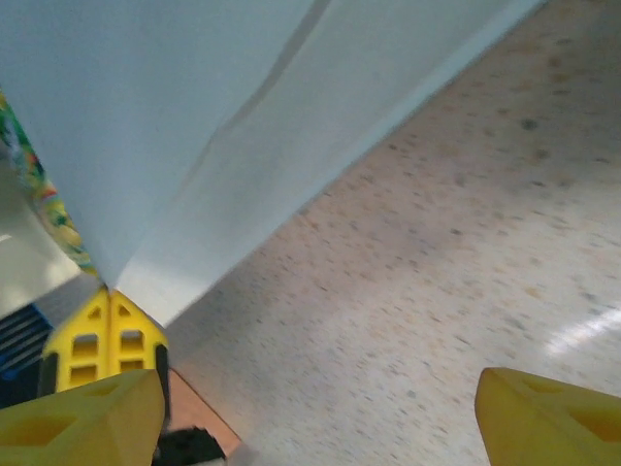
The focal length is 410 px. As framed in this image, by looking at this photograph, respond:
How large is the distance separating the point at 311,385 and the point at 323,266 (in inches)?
4.11

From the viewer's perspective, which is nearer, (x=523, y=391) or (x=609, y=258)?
(x=523, y=391)

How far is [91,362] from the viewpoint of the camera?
0.170 metres

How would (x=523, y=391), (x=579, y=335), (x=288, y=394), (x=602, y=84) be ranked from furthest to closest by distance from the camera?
(x=288, y=394) → (x=579, y=335) → (x=602, y=84) → (x=523, y=391)

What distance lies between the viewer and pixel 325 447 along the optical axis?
298 millimetres

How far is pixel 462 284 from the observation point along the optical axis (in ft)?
0.533

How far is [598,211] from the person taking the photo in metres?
0.122

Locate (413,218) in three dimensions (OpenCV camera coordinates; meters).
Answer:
(0.041, -0.006, 0.163)

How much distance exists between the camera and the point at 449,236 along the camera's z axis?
15.7 centimetres

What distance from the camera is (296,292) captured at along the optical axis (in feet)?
0.763

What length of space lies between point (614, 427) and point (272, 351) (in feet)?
0.756

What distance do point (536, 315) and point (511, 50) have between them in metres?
0.094

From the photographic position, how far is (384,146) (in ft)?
0.515

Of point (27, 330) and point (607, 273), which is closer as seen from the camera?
point (607, 273)

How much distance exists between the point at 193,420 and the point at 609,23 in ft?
1.443

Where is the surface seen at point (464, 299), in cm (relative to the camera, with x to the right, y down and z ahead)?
(6.4, 2.7, 16.5)

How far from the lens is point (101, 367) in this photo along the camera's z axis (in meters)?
0.170
